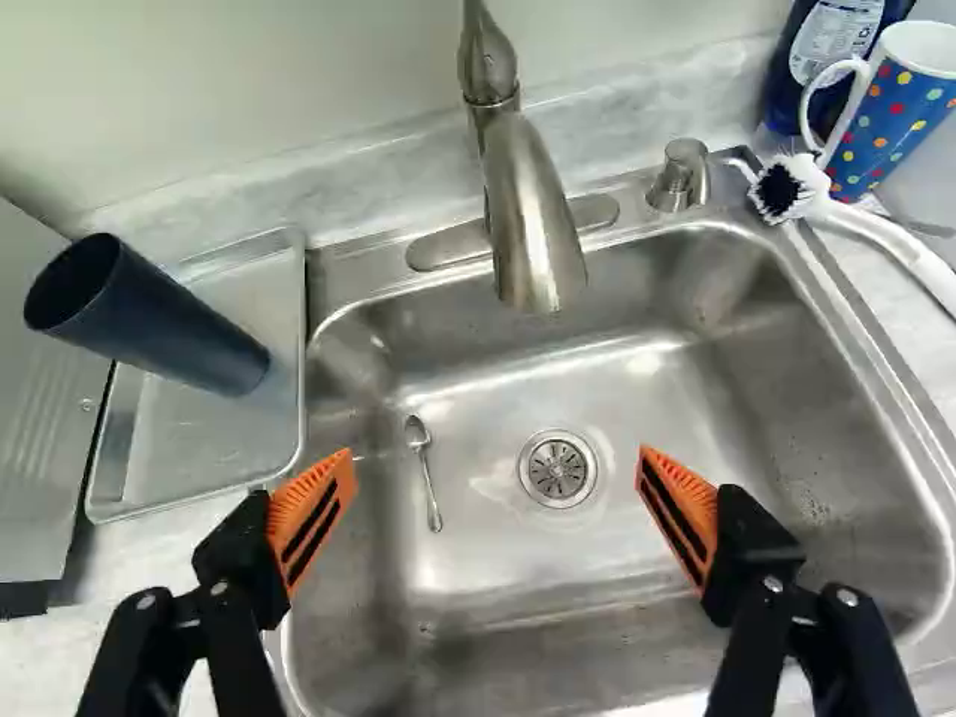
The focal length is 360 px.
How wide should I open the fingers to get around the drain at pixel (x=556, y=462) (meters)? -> 0.113m.
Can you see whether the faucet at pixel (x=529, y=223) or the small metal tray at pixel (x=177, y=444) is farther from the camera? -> The small metal tray.
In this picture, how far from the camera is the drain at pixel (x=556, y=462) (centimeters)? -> 53.2cm.
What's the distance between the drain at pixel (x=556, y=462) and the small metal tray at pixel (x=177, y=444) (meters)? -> 0.464m.
